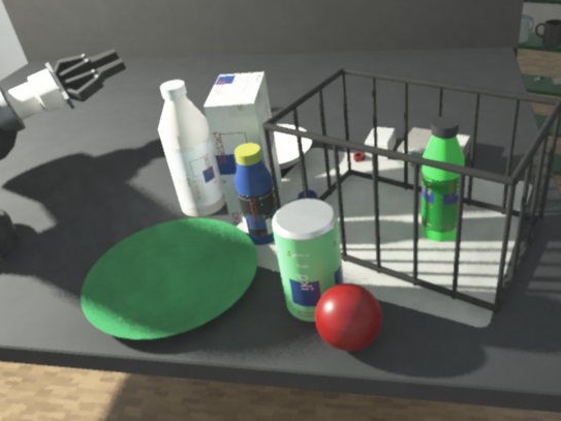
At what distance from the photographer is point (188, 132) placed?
2.320 feet

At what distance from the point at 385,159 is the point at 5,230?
55.0 cm

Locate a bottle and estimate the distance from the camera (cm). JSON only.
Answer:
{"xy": [190, 153], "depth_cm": 72.3}

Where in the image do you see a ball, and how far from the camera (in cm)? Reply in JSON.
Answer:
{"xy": [348, 317], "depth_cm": 51.0}

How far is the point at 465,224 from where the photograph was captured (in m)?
0.683

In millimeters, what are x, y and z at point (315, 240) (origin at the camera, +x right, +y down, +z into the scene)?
(34, 29, 519)

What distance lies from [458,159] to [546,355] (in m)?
0.225

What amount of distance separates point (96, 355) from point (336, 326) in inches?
10.51

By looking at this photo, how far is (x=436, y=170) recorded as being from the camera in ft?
1.991

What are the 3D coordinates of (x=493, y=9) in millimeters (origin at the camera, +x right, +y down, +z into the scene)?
(450, -424, 1113)

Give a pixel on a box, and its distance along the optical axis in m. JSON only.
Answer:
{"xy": [238, 127], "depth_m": 0.667}

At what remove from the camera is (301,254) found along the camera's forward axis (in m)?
0.529

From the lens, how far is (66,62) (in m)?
0.900

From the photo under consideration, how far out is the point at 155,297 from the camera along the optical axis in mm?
650

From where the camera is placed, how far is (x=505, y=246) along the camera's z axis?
505mm

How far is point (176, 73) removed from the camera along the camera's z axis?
49.59 inches

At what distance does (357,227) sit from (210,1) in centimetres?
78.2

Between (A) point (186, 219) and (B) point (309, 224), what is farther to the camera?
(A) point (186, 219)

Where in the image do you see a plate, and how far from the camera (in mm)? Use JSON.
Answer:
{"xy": [168, 278], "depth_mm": 674}

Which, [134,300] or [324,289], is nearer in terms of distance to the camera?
[324,289]

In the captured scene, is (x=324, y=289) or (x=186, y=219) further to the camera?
(x=186, y=219)
